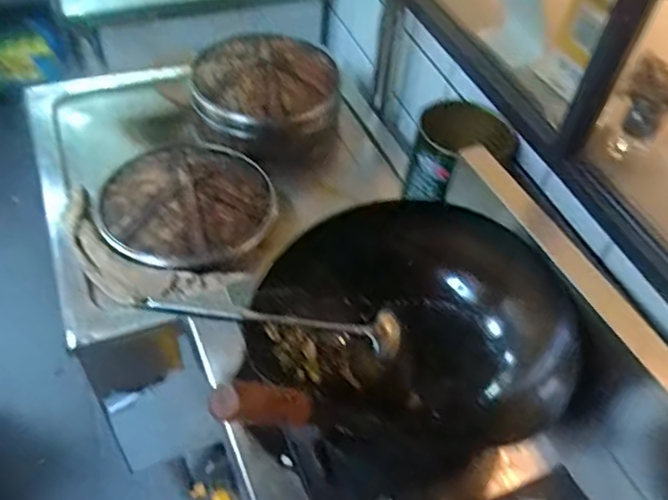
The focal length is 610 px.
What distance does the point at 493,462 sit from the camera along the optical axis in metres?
0.702

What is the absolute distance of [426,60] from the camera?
116.9cm

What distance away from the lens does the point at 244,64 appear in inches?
44.38

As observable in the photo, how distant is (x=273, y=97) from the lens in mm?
1011

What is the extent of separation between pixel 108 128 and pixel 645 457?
103.0cm

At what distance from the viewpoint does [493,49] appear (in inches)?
41.05

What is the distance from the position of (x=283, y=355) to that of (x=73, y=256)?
1.293ft

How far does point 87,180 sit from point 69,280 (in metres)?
0.296

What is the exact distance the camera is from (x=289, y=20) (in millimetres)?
1487

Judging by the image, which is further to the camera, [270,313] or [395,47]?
[395,47]

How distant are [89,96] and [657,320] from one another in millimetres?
1019

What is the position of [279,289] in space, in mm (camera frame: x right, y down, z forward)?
(-66, 49, 749)

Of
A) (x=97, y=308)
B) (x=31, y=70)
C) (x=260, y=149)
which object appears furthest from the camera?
(x=31, y=70)

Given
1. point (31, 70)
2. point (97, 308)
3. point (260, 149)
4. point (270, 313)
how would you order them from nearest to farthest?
point (270, 313) < point (97, 308) < point (260, 149) < point (31, 70)

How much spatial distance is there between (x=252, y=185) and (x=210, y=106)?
194mm

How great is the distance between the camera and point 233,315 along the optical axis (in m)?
0.691

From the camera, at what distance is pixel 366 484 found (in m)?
0.684

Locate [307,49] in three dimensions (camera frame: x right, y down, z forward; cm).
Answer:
(-5.1, -38.9, 118.3)

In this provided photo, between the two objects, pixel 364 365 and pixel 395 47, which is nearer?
pixel 364 365

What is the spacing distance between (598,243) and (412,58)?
548mm

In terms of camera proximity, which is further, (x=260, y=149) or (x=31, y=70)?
(x=31, y=70)

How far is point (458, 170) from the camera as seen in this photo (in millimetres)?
880

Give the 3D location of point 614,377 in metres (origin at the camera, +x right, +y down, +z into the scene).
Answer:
(0.357, 0.162, 0.776)
